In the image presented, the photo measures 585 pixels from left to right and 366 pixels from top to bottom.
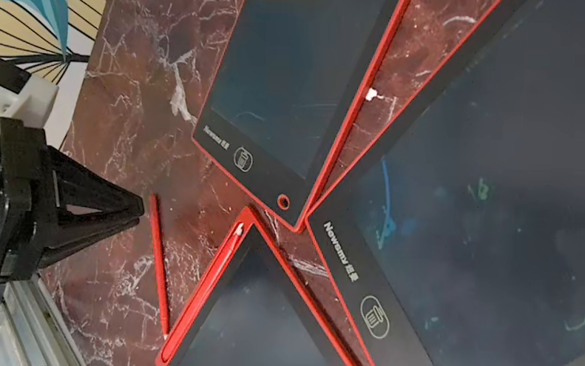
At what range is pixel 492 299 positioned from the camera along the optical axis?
20.2 cm

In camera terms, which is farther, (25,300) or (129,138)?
(25,300)

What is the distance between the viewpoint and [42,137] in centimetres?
33.4

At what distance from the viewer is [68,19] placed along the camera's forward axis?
24.25 inches

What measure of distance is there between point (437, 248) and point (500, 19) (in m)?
0.099

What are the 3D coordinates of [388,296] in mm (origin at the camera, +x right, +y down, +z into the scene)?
(47, 52, 238)

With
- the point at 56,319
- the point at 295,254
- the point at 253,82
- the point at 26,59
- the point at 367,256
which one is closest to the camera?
the point at 367,256

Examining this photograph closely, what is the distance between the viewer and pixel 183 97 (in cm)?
41.9

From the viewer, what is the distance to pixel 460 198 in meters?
0.222

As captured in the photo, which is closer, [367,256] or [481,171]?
[481,171]

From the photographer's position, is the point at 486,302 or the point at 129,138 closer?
the point at 486,302

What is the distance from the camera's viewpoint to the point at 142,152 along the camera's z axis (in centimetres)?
45.6

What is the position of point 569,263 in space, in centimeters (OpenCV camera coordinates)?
(10.5, 2.9, 18.5)

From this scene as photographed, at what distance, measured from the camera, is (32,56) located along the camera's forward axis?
60.4 cm

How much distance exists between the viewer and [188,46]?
429mm

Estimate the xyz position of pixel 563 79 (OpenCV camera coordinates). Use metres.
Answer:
(0.109, -0.038, 0.201)

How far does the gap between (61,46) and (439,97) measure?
20.75 inches

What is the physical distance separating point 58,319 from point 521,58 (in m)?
0.520

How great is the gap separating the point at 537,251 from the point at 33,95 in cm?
35.2

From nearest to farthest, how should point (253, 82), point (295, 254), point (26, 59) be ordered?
point (295, 254) < point (253, 82) < point (26, 59)

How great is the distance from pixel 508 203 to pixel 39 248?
285 millimetres

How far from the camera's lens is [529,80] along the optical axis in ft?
0.689

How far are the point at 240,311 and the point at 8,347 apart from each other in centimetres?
44.5
